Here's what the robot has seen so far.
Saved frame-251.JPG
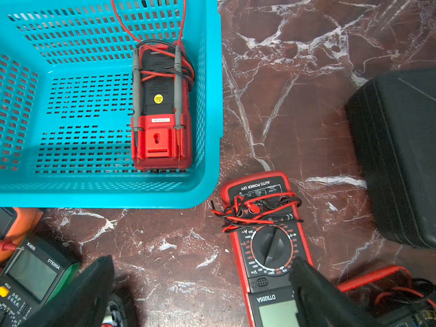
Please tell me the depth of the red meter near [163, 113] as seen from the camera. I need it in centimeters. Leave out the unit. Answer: 24
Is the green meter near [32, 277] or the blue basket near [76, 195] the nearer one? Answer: blue basket
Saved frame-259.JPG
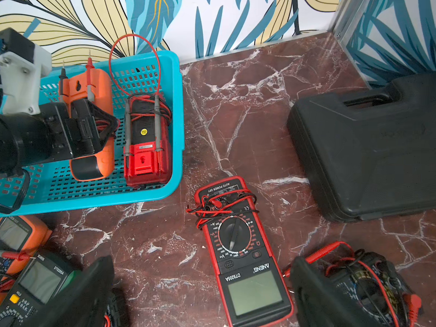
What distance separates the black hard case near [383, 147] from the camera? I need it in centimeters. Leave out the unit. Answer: 28
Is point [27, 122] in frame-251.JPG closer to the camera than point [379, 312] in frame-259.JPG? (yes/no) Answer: no
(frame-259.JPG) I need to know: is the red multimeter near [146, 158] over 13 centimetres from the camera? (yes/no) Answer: yes
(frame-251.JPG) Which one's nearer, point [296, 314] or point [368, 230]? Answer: point [296, 314]
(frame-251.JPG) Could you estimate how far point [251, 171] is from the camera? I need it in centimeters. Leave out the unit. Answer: 28
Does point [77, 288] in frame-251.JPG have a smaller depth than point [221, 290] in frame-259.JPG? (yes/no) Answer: yes
